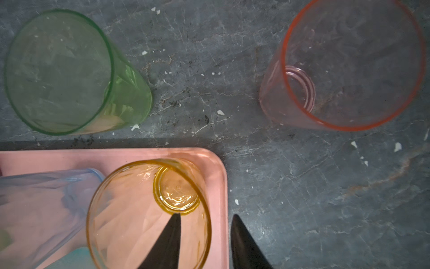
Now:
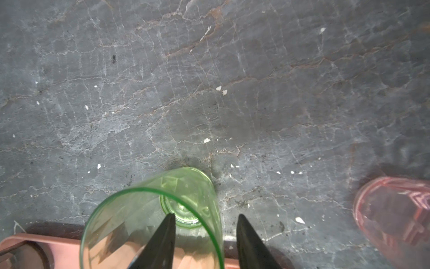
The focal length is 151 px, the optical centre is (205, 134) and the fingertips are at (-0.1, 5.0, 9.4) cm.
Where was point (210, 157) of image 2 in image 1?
[147, 66]
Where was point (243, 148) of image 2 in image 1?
[174, 57]
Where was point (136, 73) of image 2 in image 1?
out of view
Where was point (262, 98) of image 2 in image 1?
[188, 15]
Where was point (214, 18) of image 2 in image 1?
out of view
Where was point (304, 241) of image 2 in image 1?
[224, 130]
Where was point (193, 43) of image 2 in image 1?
out of view
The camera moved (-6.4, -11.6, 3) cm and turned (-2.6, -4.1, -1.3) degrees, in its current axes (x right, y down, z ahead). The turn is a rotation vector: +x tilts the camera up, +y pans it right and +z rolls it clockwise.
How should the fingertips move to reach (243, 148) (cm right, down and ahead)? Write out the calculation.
Match in image 1: (174, 57)
Lens distortion: small
Without the rotation = (174, 57) rotated by (2.6, 4.1, 1.3) degrees = (186, 49)
Parallax in y = 49 − 148 = -99 px
Pixels from centre = 49 − 134 = -85 px
Depth = (focal length × move down − pixels from centre × move ahead) ÷ parallax = (151 × (-11.6) − (-85) × 3) ÷ (-99) = (-1751.6 − (-255)) ÷ (-99) = -1496.6 ÷ (-99) = 15.1 cm
Right of the camera = (x − centre x) × depth ÷ focal length = (243 − 205) × 15.1 ÷ 151 = 3.8 cm
Down from the camera = (y − centre y) × depth ÷ focal length = (148 − 134) × 15.1 ÷ 151 = 1.4 cm
From the fingertips = (right, down, depth) − fingertips = (3.8, 1.4, 15.1) − (-0.1, 5.0, 9.4) = (3.9, -3.6, 5.7) cm
Is that point where the fingertips would close? no
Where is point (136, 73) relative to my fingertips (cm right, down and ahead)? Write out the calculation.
Match in image 1: out of view, so can't triangulate
Estimated depth ≈ 17.4 cm
Right of the camera ≈ -8.0 cm
Down from the camera ≈ -6.7 cm
From the fingertips = (right, down, depth) − fingertips = (-8.0, -6.7, 17.4) − (-0.1, 5.0, 9.4) = (-7.9, -11.7, 8.0) cm
Is that point where the fingertips would close? no
